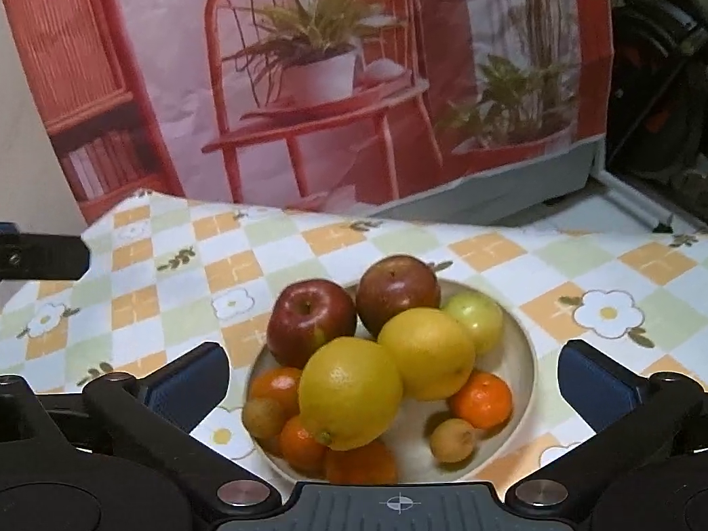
Prompt: Compare the bowl with the orange fruit seen at 483,402: which one is closer to the camera?
Response: That's the orange fruit.

Prompt: Looking at the picture, what's the actual width of the lemon seen at 350,384?
Response: I'd estimate 58 mm.

Prompt: How far away from the viewer does the exercise bike sit?
Response: It's about 1113 mm away.

